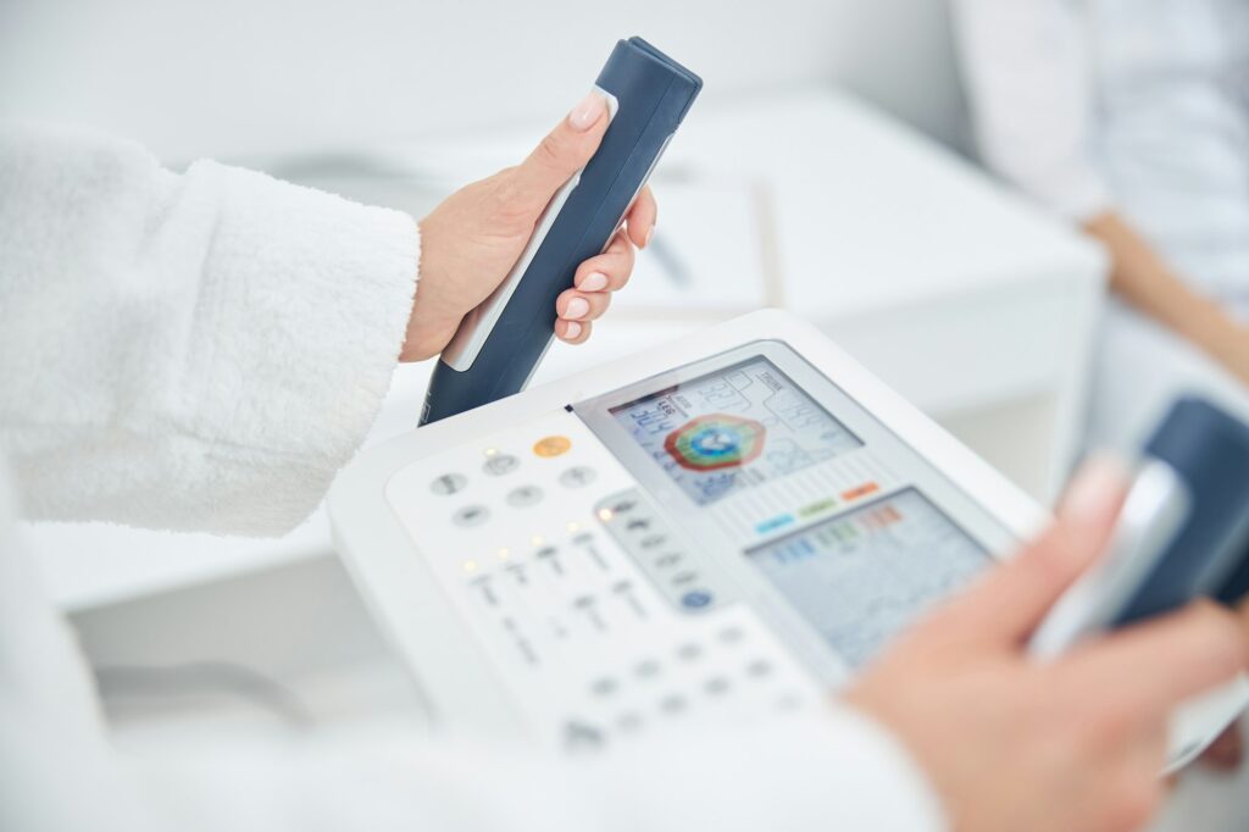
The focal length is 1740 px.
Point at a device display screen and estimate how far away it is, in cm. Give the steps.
Location: (732, 428)
Endpoints: (625, 428), (847, 428)
Apparent size = 847 - 625 = 222 px
Physical size ~ 8.6 cm
Depth = focal length * physical size / apparent size = 1740 * 8.6 / 222 = 67.4 cm
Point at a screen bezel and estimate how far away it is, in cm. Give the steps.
Location: (737, 549)
Endpoints: (569, 406), (988, 564)
Apparent size = sqrt((988 - 569)**2 + (564 - 406)**2) = 448 px
Physical size ~ 16.4 cm
Depth = focal length * physical size / apparent size = 1740 * 16.4 / 448 = 63.7 cm
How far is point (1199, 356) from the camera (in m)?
1.264
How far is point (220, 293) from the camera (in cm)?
67.1
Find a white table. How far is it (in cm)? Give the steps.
Location: (811, 256)
Endpoints: (85, 641), (1064, 229)
Apparent size = sqrt((1064 - 85)**2 + (641 - 229)**2) = 1062 px
Physical size ~ 75.3 cm
Depth = focal length * physical size / apparent size = 1740 * 75.3 / 1062 = 123.4 cm
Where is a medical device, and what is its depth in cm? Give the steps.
Location: (567, 232)
Endpoints: (436, 420), (672, 60)
Apparent size = sqrt((672 - 436)**2 + (420 - 60)**2) = 430 px
Physical size ~ 17.7 cm
Depth = focal length * physical size / apparent size = 1740 * 17.7 / 430 = 71.6 cm
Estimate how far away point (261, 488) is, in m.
0.702
